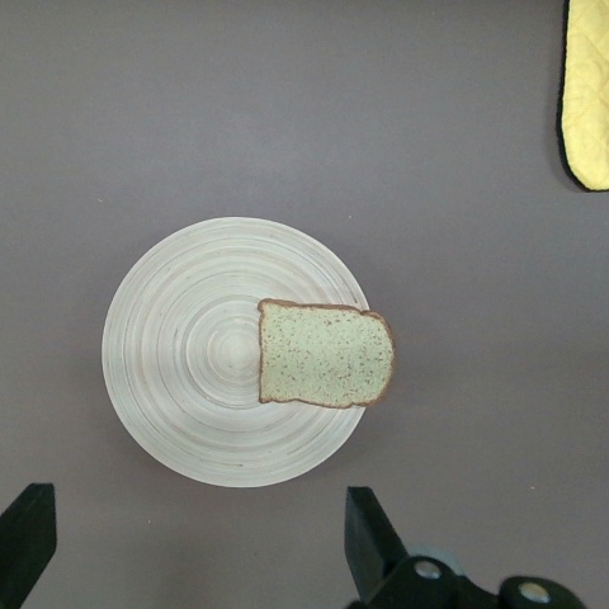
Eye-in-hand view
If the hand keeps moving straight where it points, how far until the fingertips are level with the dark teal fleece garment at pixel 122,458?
This image doesn't seem to have a dark teal fleece garment in it.
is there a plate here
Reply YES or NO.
YES
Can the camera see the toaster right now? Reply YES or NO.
NO
